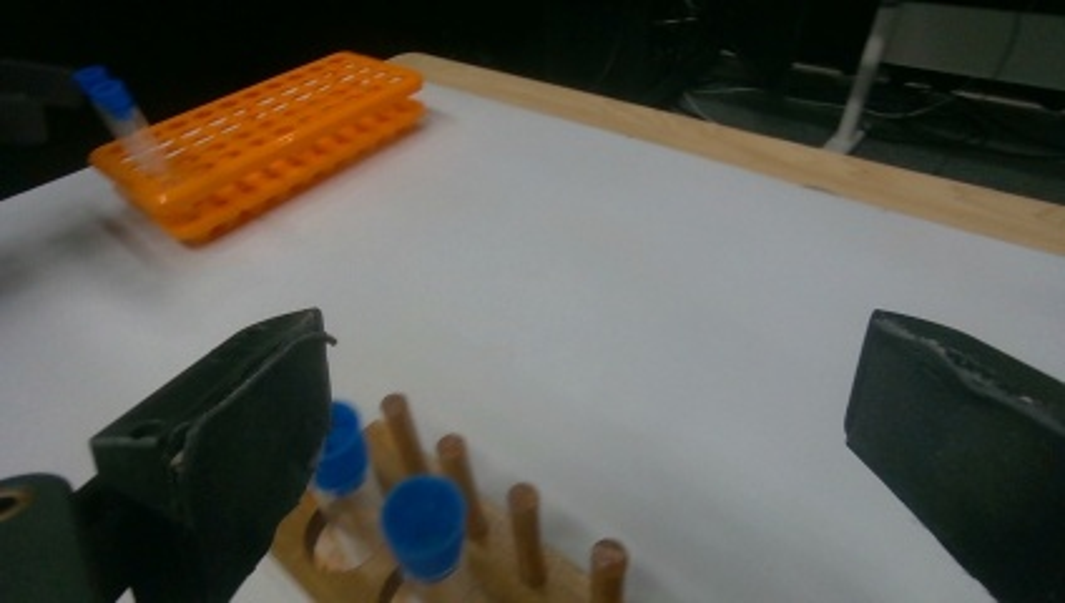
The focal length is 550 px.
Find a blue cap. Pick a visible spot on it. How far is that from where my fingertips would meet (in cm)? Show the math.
Where the fingertips would meet: pixel (574, 332), depth ≈ 11.2 cm
Blue cap: pixel (423, 513), depth ≈ 10.5 cm
Forward = object depth - fingertip depth = 10.5 - 11.2 = -0.7 cm
Right of the fingertips ≈ -3.0 cm
Down from the fingertips ≈ 3.5 cm
Distance = sqrt(forward^2 + right^2 + down^2) = sqrt((-0.7)^2 + (-3.0)^2 + 3.5^2) = 4.7 cm
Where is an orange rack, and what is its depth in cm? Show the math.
Pixel: (267, 139)
Opposite edges: (132, 202), (421, 84)
Span in the image = sqrt((421 - 132)^2 + (202 - 84)^2) = 312 px
Physical span ≈ 23.8 cm
Depth = focal length * physical span / span in the image = 550 * 23.8 / 312 = 42.0 cm
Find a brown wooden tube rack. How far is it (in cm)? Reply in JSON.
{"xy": [498, 554], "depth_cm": 20.1}
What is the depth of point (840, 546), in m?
0.214
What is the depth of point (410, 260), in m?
0.368
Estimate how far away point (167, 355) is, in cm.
32.0
